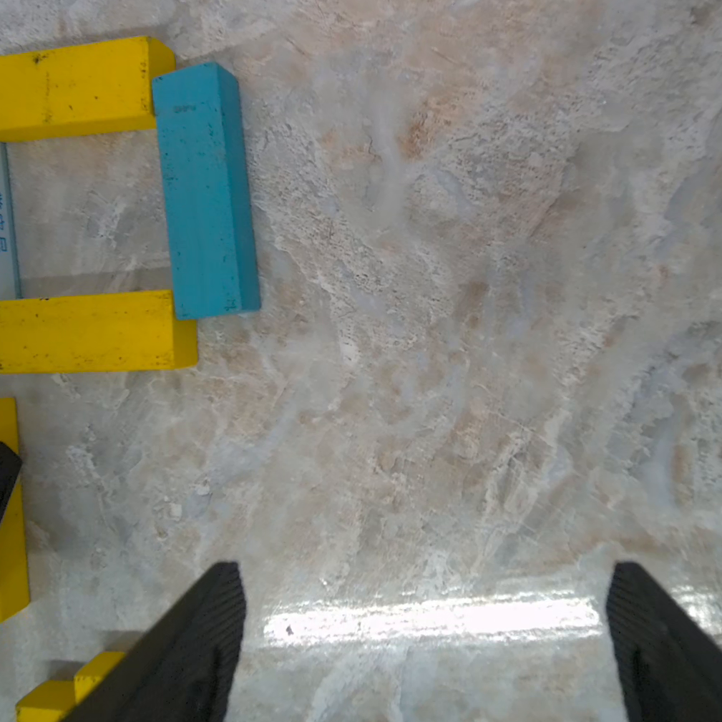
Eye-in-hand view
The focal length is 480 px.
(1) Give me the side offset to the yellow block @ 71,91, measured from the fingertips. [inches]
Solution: 5.9 inches left
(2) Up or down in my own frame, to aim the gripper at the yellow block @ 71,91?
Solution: up
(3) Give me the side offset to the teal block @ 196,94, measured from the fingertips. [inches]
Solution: 3.6 inches left
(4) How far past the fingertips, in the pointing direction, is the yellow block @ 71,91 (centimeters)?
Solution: 15.0 centimeters
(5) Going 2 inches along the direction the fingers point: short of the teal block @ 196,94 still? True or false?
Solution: true
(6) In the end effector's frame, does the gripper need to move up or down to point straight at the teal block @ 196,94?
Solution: up
